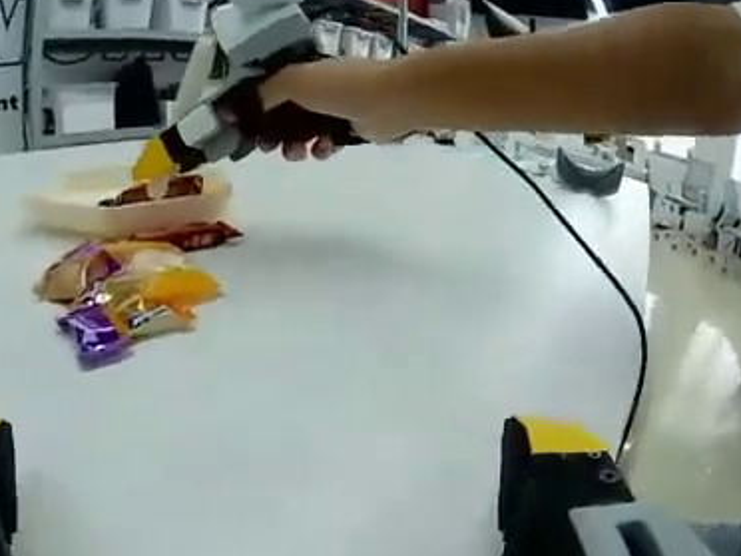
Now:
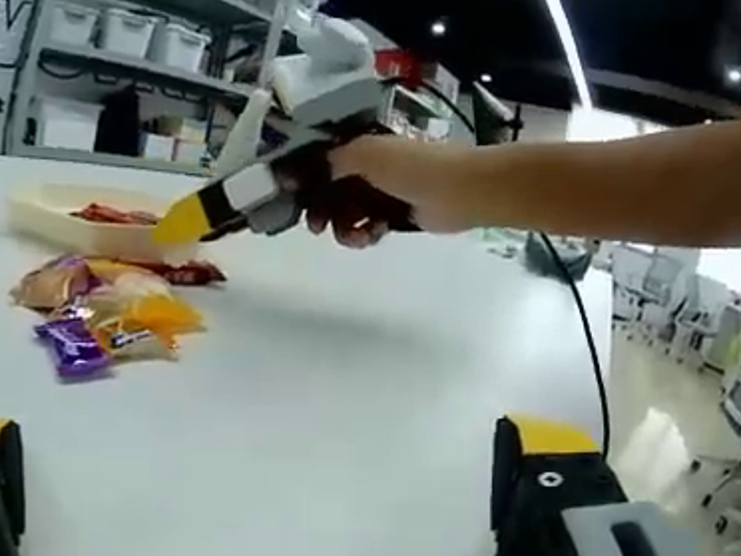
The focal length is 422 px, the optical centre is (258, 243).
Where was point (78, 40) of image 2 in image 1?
[79, 24]
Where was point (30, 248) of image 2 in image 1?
[53, 241]
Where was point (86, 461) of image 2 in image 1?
[105, 445]
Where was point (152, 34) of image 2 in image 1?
[152, 4]
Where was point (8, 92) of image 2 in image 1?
[20, 88]
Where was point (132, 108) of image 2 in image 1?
[146, 79]
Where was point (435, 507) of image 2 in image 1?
[458, 461]
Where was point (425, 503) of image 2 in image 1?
[447, 457]
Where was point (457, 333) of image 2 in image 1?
[488, 264]
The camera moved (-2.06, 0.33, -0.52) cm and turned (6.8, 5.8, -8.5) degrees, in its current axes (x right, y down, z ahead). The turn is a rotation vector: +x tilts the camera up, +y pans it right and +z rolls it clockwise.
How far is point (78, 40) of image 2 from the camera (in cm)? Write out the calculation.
Match in image 1: (79, 24)
Lens distortion: too large to triangulate
Depth by eye ≈ 205.9 cm
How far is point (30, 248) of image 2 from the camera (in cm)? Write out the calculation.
Match in image 1: (53, 241)
Lens distortion: too large to triangulate
Depth by eye ≈ 32.7 cm
